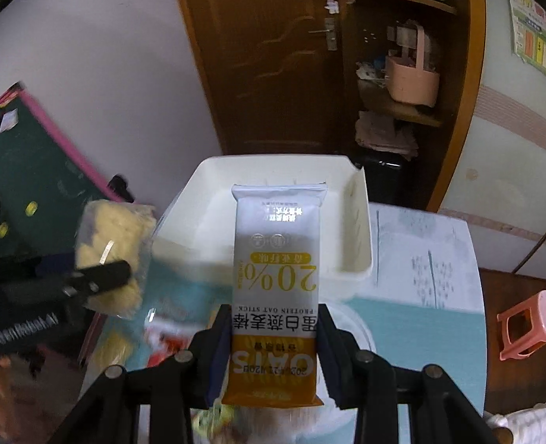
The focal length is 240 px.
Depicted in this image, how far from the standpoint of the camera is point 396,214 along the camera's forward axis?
41.5 centimetres

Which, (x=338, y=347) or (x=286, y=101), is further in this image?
(x=286, y=101)

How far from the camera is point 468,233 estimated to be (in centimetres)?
35.8

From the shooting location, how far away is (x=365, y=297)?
32.0cm

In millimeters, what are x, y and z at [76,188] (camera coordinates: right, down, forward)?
(-540, -112, 495)

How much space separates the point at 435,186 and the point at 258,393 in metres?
0.884

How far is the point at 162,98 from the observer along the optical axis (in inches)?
40.09

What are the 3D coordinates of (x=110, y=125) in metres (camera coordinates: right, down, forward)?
(-0.665, -0.420, 0.769)

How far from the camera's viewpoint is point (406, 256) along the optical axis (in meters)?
0.353

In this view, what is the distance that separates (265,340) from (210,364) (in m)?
0.034

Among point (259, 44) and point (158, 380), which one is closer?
point (158, 380)

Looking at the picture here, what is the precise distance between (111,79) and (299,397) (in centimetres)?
114.2

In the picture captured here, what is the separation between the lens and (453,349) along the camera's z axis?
0.236 m

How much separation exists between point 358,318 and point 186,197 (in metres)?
0.347

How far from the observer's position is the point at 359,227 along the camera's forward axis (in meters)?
0.352

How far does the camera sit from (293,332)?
9.8cm

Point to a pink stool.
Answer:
(532, 323)

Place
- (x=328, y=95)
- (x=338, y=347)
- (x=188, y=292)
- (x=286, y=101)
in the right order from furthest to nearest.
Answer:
(x=286, y=101) → (x=328, y=95) → (x=188, y=292) → (x=338, y=347)
